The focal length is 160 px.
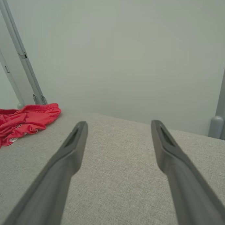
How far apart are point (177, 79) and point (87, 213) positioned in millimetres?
494

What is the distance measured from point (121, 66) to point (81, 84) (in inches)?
9.37

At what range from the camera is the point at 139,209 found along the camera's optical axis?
0.670 ft

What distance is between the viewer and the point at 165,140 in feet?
0.301

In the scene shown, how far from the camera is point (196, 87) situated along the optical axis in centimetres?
53.6

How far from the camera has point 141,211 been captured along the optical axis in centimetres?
20.1

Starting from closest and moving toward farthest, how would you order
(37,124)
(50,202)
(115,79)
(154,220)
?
(50,202) < (154,220) < (37,124) < (115,79)

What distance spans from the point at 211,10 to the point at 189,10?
5.4cm

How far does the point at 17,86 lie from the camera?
2.887ft

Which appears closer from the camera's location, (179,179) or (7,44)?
(179,179)

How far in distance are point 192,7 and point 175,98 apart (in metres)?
0.286

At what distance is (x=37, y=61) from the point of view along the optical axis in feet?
2.754

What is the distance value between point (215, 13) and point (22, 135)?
58.2 centimetres

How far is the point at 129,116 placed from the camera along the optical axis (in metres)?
0.734

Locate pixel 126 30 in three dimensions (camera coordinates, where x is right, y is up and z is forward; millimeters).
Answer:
(48, 282, 544)

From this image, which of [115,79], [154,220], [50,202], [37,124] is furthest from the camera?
[115,79]

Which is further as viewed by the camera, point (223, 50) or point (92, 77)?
point (92, 77)

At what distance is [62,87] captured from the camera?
84.7 centimetres

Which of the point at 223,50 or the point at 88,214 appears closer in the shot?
the point at 88,214

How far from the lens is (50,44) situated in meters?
0.742

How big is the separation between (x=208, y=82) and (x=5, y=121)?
1.965 ft

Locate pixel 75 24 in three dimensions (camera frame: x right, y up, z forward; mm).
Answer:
(-146, 348, 627)

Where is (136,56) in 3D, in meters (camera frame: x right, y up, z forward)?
(0.087, 0.202, 0.578)
